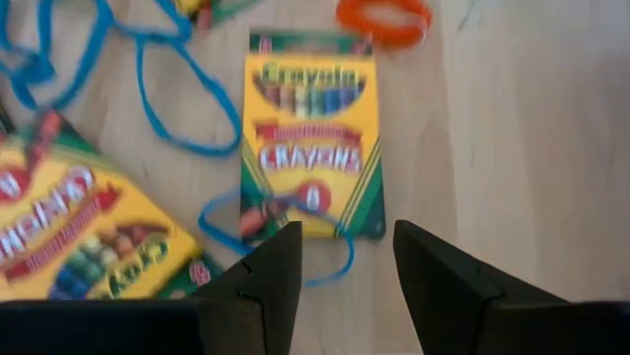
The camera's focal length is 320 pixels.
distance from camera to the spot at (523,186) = 18 cm
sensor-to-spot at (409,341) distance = 15 cm
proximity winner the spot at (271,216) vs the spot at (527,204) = the spot at (271,216)
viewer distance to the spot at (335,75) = 17 cm
